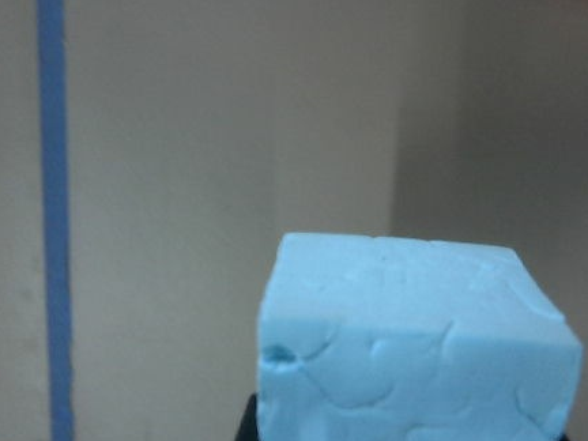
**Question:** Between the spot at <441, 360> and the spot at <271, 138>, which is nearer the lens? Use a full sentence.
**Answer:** Looking at the spot at <271, 138> and the spot at <441, 360>, what sits nearer the lens is the spot at <441, 360>.

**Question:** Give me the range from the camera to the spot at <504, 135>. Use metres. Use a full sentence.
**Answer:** The spot at <504, 135> appears at a camera distance of 0.230 m.

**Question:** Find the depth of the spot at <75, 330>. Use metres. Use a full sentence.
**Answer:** Measured from the camera, the spot at <75, 330> is 0.261 m away.

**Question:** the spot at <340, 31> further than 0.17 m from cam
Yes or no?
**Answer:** Yes.

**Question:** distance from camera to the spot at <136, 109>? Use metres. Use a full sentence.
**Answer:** The z-distance from the camera to the spot at <136, 109> is 0.241 m.

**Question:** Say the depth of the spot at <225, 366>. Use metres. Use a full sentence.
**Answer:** The spot at <225, 366> lies at roughly 0.258 m from the camera.

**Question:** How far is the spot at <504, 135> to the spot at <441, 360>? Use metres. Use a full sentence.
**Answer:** The actual distance between the spot at <504, 135> and the spot at <441, 360> is close to 0.139 m.

